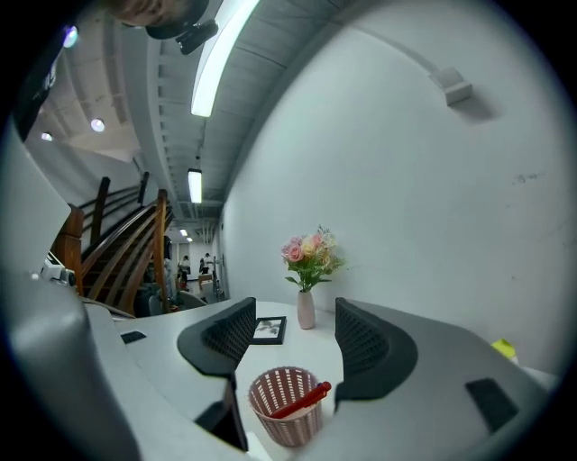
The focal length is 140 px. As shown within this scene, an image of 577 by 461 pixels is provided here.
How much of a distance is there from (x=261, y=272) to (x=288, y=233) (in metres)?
0.517

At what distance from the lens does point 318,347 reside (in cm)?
29.9

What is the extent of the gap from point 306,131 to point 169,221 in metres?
4.059

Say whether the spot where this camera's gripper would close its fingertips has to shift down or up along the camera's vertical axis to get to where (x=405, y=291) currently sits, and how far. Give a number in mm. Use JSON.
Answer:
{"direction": "down", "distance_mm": 104}

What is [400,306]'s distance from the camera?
11.12 inches

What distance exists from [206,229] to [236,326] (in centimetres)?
464.5

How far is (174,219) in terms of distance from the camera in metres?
3.479

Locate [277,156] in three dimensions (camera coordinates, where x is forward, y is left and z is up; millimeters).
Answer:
(862, 93, 515)

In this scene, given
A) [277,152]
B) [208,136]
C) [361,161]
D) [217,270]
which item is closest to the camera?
[361,161]

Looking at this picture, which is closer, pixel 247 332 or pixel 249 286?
pixel 247 332

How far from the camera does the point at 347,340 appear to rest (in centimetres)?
7.4

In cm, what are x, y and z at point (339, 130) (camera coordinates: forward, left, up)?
(44.7, -19.0, 39.8)

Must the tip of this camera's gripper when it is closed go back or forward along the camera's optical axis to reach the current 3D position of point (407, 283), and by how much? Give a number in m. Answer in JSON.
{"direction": "forward", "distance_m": 0.172}

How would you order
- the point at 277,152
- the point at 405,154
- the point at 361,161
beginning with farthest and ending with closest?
the point at 277,152
the point at 361,161
the point at 405,154

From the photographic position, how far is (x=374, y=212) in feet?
1.187

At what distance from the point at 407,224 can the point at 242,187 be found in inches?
65.41

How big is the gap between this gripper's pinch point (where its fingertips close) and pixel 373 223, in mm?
366

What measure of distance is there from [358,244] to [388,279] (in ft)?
0.450

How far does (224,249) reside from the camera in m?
2.746

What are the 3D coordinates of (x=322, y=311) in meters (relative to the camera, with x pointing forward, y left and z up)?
(0.510, -0.130, -0.333)

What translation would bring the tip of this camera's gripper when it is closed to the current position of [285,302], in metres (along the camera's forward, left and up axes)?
(0.647, 0.026, -0.371)

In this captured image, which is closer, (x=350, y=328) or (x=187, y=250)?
(x=350, y=328)

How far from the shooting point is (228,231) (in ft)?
7.654

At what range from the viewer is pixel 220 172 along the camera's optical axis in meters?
2.369

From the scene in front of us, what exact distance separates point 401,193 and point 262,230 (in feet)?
2.926

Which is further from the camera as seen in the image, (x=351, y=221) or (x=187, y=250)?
(x=187, y=250)

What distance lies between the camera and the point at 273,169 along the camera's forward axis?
2.952ft
